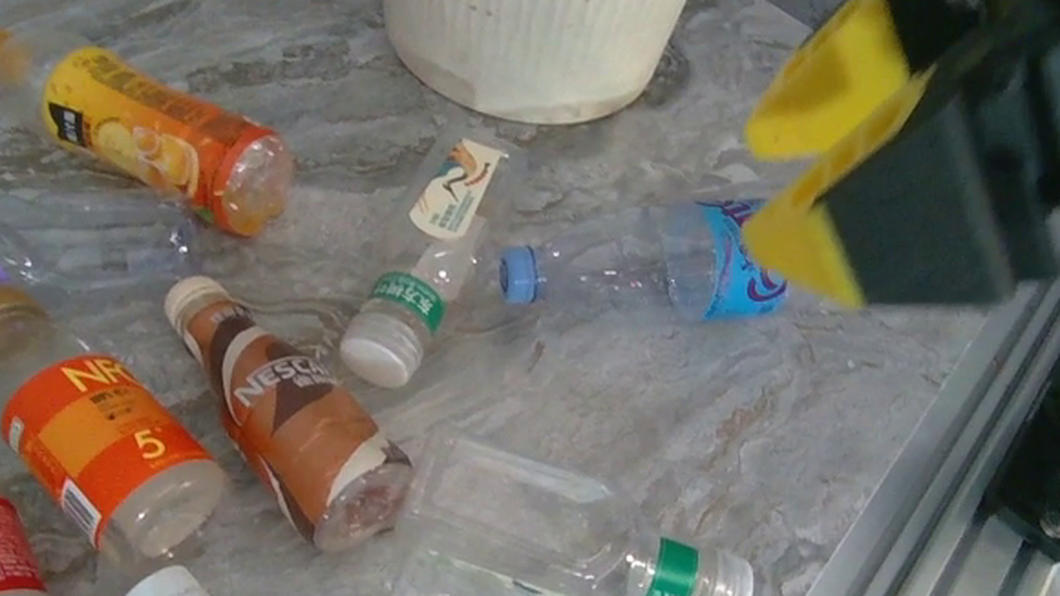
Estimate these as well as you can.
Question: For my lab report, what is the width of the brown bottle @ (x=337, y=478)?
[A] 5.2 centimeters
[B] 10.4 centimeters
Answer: A

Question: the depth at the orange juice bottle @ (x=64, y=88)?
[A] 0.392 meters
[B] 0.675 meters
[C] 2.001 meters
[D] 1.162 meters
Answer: A

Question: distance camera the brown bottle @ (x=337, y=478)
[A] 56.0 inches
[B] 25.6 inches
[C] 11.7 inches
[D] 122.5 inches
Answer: C

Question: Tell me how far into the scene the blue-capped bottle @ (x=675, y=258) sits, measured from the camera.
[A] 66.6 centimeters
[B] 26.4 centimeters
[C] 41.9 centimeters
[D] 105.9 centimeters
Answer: C

